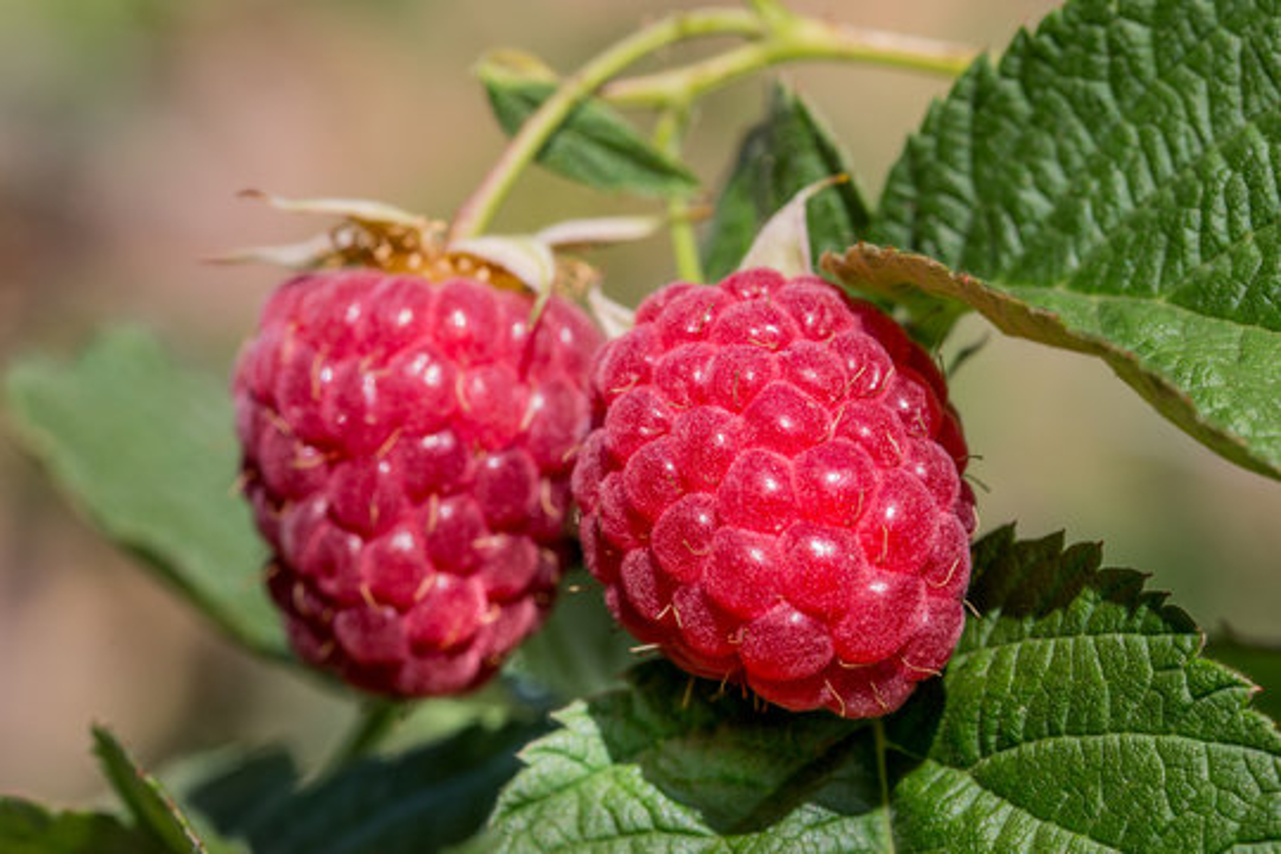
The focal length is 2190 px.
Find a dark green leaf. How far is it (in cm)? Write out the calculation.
Pixel: (587, 141)
Endpoints: (480, 77), (689, 193)
Size in the image = sqrt((689 - 480)^2 + (193 - 77)^2) = 239 px
Actual size: about 1.3 cm
Distance from the camera = focal length * actual size / size in the image = 2190 * 1.3 / 239 = 11.9 cm
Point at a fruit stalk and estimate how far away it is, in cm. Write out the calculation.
Pixel: (584, 88)
Endpoints: (451, 231), (743, 10)
Size in the image = sqrt((743 - 451)^2 + (231 - 10)^2) = 366 px
Actual size: about 1.9 cm
Distance from the camera = focal length * actual size / size in the image = 2190 * 1.9 / 366 = 11.4 cm
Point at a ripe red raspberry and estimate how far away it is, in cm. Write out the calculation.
Pixel: (779, 494)
Endpoints: (670, 285), (893, 708)
Size in the image = sqrt((893 - 670)^2 + (708 - 285)^2) = 478 px
Actual size: about 2.1 cm
Distance from the camera = focal length * actual size / size in the image = 2190 * 2.1 / 478 = 9.6 cm
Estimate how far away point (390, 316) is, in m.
0.11
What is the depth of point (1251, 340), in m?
0.09
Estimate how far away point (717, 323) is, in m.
0.10
